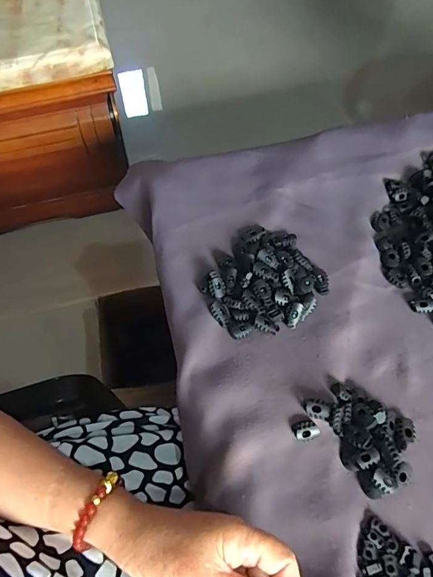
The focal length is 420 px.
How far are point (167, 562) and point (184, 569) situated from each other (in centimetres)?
1.3

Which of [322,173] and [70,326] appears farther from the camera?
[70,326]

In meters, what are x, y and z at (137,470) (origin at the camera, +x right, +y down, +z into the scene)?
(-0.080, 0.178, 0.418)

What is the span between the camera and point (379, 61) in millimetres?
1886

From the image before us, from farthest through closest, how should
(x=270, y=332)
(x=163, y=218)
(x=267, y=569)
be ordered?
(x=163, y=218)
(x=270, y=332)
(x=267, y=569)

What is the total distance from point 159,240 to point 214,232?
66 millimetres

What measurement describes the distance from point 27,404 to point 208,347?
199 millimetres

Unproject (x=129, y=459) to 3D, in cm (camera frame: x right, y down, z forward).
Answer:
(-8.9, 17.1, 42.6)

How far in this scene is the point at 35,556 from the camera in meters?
0.316

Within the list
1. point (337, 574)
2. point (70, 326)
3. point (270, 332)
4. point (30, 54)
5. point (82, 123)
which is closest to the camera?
point (337, 574)

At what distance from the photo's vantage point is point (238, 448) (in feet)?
1.276

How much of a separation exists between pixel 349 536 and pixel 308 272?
24.4 cm

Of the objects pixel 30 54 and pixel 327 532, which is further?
pixel 30 54

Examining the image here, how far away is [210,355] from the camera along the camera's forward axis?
433 mm

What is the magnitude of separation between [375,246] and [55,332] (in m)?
1.488

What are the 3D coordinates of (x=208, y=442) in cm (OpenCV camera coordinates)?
(-0.9, 14.1, 39.6)

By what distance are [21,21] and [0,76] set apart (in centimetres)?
16.6

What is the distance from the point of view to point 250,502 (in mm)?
376

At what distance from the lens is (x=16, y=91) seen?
2.524 feet

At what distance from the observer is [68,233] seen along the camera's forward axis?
1.159 m

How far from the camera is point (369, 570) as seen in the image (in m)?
0.356

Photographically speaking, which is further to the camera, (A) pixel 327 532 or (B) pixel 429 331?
(B) pixel 429 331

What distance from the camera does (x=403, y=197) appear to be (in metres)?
0.531
